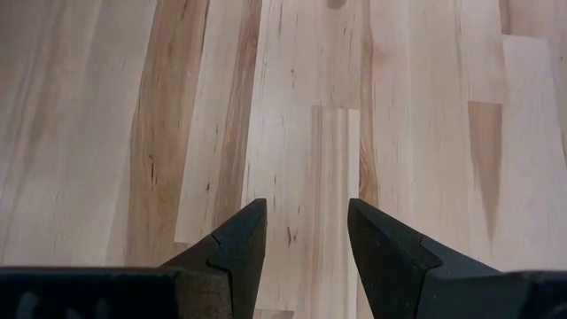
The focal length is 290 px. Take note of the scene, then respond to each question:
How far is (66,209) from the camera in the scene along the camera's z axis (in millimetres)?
200

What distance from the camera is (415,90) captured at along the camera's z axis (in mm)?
243

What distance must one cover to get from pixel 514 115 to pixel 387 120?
0.115m

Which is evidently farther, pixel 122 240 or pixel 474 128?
pixel 474 128

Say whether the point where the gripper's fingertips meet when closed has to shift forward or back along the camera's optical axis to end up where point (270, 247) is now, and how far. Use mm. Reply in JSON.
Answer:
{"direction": "forward", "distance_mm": 97}

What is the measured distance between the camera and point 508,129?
0.242m

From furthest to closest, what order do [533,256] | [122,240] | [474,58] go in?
[474,58], [533,256], [122,240]

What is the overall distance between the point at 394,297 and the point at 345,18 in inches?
9.57

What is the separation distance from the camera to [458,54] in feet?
0.833

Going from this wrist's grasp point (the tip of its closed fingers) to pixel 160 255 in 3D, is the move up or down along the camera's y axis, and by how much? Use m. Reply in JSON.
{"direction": "down", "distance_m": 0.046}

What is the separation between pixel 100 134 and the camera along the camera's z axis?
21.3 centimetres

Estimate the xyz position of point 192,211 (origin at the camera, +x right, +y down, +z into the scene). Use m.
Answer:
(-0.067, 0.035, 0.207)

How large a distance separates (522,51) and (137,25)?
1.115 ft

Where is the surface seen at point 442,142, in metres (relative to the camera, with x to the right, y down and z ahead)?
(0.129, -0.016, 0.235)

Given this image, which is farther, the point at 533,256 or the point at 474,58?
the point at 474,58

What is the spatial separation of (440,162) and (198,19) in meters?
0.233

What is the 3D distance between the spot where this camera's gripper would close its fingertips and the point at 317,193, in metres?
0.109

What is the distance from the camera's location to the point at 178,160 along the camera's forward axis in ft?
0.702

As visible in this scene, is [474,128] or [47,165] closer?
[47,165]

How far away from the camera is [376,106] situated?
23.6 centimetres

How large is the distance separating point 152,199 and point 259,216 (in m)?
0.148

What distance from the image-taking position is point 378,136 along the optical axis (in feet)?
0.758

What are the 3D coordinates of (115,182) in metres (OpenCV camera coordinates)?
(-0.123, 0.015, 0.207)

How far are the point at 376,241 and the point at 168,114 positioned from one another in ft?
0.626

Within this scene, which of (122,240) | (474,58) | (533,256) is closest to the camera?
(122,240)

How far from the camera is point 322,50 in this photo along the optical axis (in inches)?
9.59

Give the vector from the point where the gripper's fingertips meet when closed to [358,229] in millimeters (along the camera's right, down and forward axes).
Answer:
(15, 4, -11)
